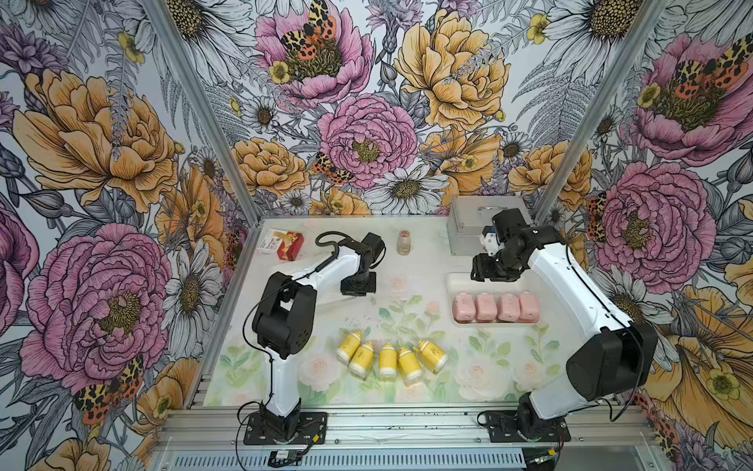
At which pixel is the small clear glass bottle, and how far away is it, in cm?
(404, 238), 105.6 cm
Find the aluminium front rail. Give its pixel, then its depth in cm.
(206, 428), 93.7 cm
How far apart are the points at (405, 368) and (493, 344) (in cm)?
30.2
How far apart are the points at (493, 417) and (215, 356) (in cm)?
80.2
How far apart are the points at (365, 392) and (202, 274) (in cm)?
61.0
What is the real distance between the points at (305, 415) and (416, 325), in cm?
39.4
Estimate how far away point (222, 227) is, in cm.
104.5
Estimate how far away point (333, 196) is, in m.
1.20
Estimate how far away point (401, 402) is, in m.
0.80
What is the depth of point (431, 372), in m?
0.83
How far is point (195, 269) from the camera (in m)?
0.89
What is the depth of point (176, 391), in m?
0.81
